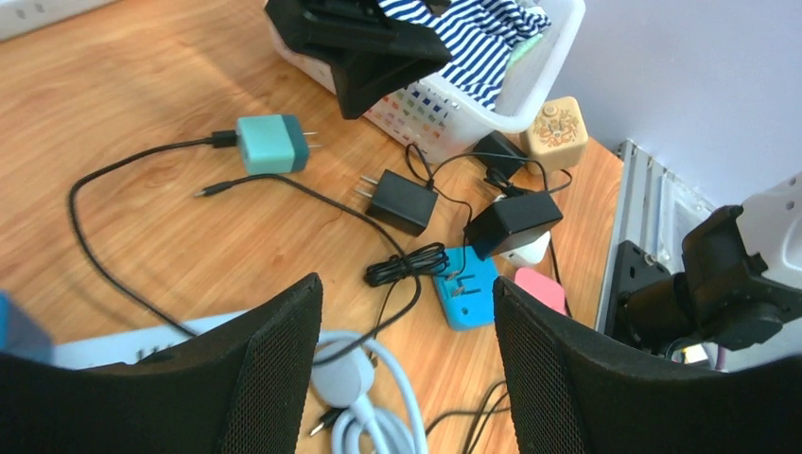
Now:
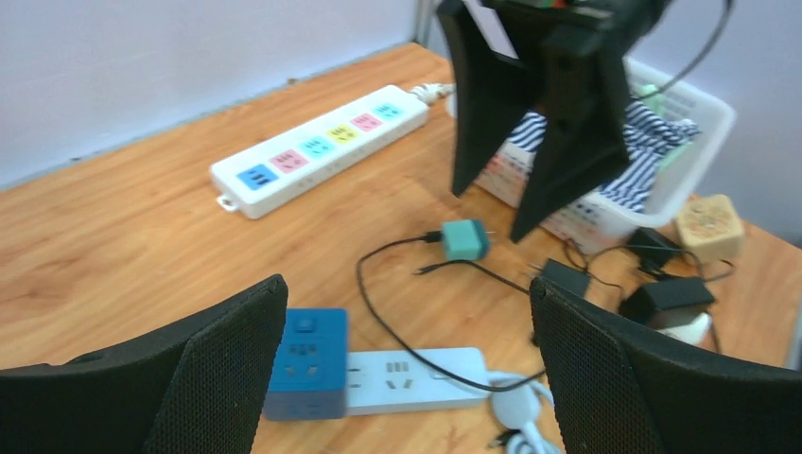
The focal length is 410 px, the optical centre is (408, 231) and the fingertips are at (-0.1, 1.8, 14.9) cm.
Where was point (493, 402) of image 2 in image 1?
[313, 376]
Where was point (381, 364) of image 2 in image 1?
[129, 354]
